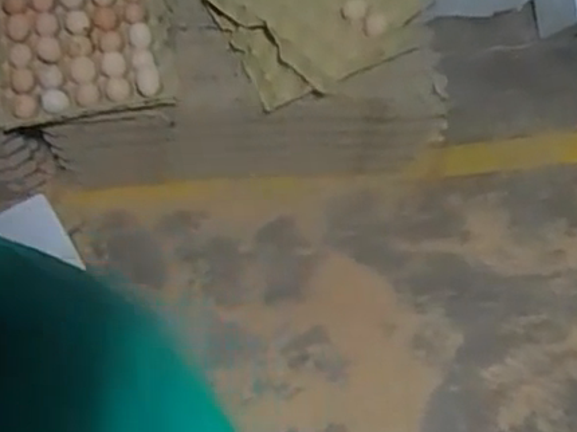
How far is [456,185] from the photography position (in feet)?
5.783

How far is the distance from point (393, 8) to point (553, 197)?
56.6 centimetres

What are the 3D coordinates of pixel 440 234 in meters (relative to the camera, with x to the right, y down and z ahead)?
(0.307, 0.037, 1.711)

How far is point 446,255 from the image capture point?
169.9cm

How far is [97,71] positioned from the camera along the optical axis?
1.428 metres

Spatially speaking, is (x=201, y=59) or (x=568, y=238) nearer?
(x=201, y=59)

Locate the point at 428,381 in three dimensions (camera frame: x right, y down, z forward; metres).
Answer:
(0.263, 0.311, 1.588)

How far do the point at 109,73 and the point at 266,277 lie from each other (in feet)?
1.661

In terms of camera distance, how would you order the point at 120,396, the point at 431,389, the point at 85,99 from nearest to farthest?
1. the point at 120,396
2. the point at 85,99
3. the point at 431,389

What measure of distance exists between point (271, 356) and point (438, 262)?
15.36 inches

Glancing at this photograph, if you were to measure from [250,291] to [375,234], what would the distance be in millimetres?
282

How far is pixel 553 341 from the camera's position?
1.627 meters

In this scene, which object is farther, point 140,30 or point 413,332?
point 413,332

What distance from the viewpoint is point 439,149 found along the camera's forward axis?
179.9 cm

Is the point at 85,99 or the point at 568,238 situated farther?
the point at 568,238

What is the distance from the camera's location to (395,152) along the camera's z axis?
1.627 m

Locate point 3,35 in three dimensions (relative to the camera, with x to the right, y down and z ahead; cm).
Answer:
(-50.5, -32.0, 147.5)

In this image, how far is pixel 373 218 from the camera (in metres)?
1.724

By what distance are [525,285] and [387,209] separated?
1.015 ft

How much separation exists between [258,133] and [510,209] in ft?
1.871

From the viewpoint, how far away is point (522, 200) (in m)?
1.757

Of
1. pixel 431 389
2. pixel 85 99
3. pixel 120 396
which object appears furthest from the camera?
pixel 431 389

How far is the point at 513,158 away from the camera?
1796mm
